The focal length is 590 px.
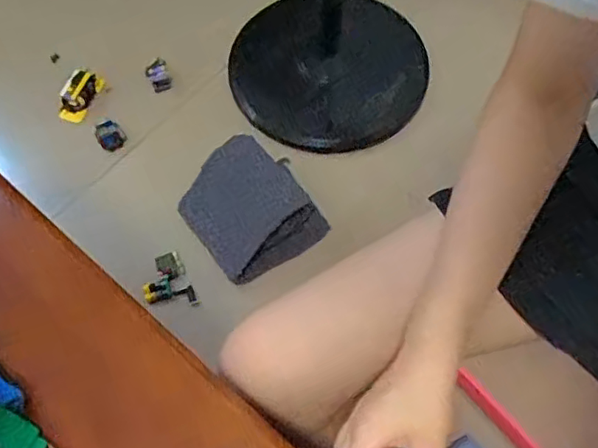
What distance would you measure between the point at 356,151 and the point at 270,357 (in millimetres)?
692

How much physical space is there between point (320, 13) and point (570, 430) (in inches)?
33.69

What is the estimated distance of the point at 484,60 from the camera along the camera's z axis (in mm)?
1127

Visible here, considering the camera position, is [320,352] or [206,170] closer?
[320,352]

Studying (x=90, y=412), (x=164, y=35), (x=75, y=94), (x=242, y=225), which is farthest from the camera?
(x=164, y=35)

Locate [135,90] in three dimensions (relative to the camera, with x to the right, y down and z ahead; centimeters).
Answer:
(-31.6, -25.8, 112.6)

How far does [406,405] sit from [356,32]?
0.874m

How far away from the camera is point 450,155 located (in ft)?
3.914

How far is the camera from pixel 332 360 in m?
0.480

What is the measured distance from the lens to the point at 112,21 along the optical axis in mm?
1592

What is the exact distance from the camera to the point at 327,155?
1104 mm

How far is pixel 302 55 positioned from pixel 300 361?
78.5cm

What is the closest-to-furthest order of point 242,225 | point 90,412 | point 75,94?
point 90,412, point 242,225, point 75,94

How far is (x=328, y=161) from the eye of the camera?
3.607 ft

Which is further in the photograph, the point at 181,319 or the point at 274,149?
the point at 274,149

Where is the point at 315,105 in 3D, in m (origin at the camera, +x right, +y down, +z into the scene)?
(0.031, -0.225, 1.123)

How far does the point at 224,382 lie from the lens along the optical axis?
0.468 m

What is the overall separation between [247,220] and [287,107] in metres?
0.287

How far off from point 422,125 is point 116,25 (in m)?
0.947

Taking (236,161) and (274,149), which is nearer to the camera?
(236,161)

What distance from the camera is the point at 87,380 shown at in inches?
17.60

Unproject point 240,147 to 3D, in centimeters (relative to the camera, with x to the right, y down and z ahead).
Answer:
(-10.0, -13.1, 99.9)

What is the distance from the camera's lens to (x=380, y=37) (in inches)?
44.50
